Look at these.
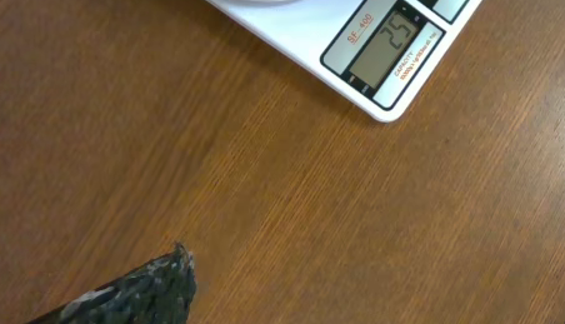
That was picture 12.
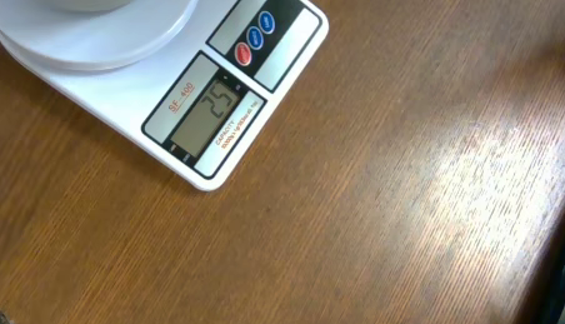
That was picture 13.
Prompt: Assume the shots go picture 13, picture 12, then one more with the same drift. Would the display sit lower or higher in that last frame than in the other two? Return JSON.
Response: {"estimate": "higher"}

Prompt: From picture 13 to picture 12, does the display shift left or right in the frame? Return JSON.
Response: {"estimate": "right"}

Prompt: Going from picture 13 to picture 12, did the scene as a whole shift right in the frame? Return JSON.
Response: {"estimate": "yes"}

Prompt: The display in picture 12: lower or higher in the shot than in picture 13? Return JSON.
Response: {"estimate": "higher"}

